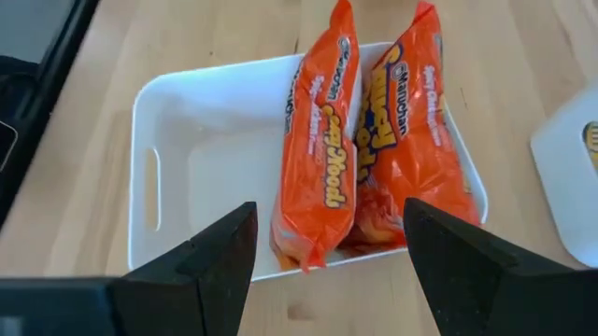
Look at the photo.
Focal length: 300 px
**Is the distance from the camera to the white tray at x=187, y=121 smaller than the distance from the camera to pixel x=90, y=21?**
Yes.

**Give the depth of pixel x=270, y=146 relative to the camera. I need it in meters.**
Approximately 0.265 meters.

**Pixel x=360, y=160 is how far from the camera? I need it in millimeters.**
It's roughly 194 millimeters from the lens.

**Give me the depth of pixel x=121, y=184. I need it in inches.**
Maybe 9.9 inches.

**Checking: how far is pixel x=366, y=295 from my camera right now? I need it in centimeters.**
Roughly 21.7 centimeters from the viewpoint.

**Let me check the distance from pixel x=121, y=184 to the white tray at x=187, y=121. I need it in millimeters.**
Roughly 75 millimeters in a straight line.

